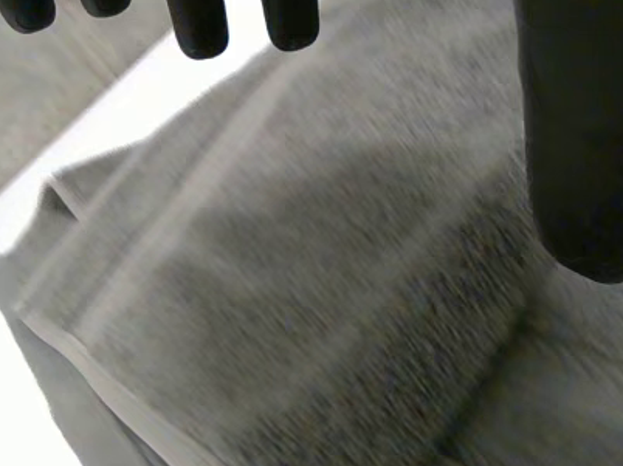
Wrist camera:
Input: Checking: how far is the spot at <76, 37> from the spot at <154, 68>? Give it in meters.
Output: 0.096 m
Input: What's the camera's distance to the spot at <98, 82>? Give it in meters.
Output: 0.639 m
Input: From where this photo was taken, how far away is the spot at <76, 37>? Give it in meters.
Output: 0.617 m
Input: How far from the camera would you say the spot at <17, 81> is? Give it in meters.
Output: 0.593 m
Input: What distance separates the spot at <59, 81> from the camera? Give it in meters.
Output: 0.616 m
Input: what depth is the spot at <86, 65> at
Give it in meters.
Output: 0.628 m
